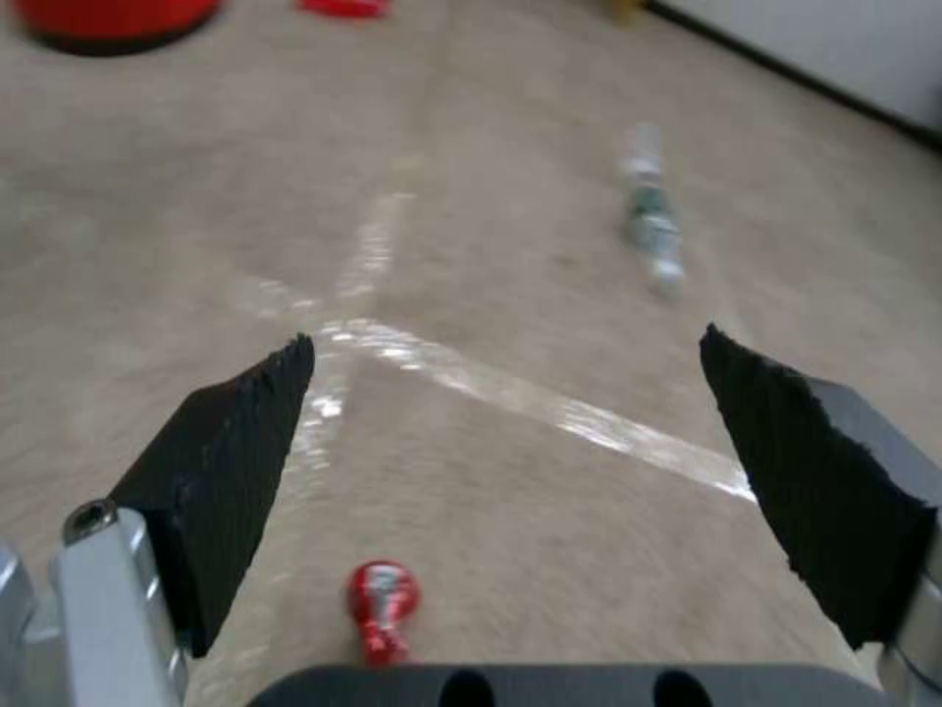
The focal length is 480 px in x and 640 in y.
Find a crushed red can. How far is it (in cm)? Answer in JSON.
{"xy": [381, 587], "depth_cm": 30.1}
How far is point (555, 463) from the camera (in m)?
0.480
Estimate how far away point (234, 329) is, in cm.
45.6
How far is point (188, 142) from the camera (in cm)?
59.3
